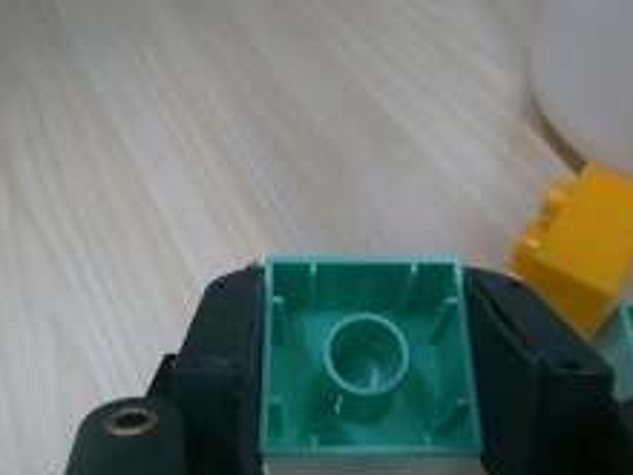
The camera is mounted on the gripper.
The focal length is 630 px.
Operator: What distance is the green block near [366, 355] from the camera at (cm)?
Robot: 9.9 centimeters
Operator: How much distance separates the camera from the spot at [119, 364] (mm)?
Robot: 162 millimeters
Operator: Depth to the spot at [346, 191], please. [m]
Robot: 0.191 meters
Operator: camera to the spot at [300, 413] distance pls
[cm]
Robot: 9.3 centimeters
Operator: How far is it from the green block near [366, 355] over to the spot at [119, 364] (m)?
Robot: 0.088 meters
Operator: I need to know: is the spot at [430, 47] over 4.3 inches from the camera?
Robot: yes
